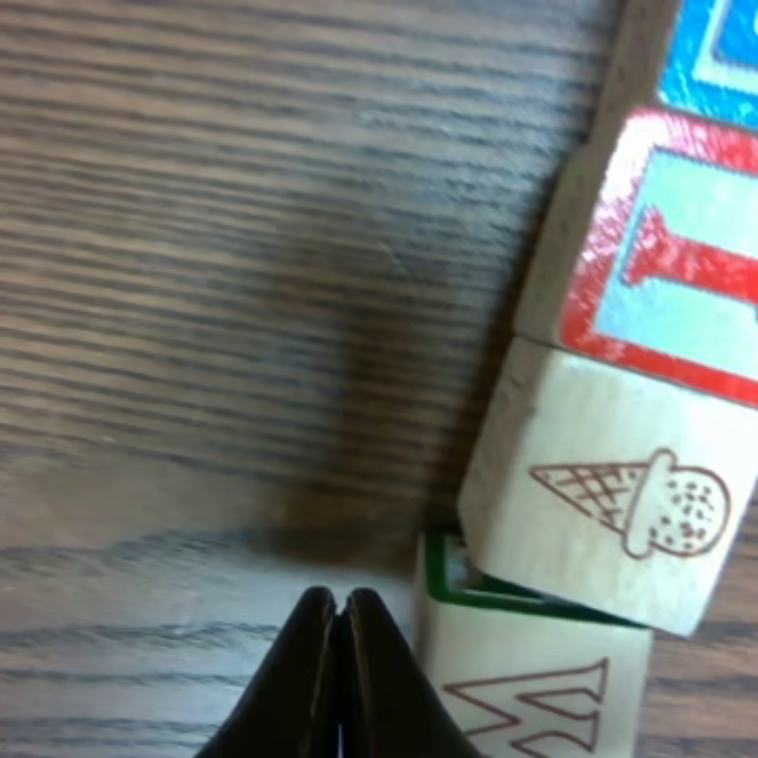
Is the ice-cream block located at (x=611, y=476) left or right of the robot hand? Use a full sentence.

To line up with the ice-cream block located at (x=611, y=476), the gripper must shift right.

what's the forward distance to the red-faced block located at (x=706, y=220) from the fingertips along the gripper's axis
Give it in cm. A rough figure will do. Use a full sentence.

Along the tool axis, the red-faced block located at (x=706, y=220) sits beyond the tool tip by 1 cm.

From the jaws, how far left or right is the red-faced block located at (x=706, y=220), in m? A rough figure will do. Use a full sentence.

The lateral move that lines the hand up with the red-faced block located at (x=706, y=220) is 0.04 m right.

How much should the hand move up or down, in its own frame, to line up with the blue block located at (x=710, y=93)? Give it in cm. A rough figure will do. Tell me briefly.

Go 7 cm up.

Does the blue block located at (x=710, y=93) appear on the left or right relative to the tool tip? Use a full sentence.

For alignment with the blue block located at (x=710, y=93), the direction of travel is right.

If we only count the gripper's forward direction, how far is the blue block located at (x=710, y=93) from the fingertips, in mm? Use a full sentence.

The approach depth from the fingertips to the blue block located at (x=710, y=93) is about 14 mm.

